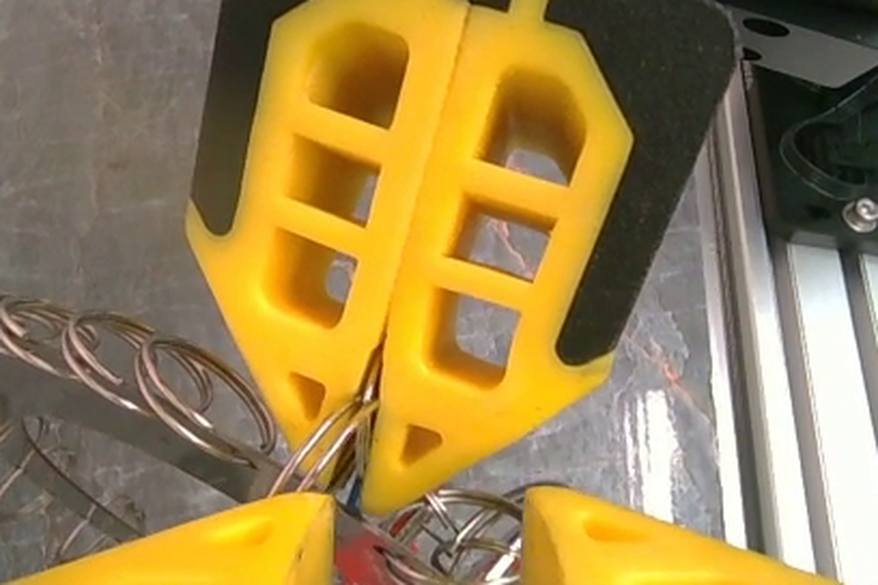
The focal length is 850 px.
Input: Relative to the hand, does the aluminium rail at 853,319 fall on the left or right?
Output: Right.
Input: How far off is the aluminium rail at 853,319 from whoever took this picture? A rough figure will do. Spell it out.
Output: Thirty-two centimetres.
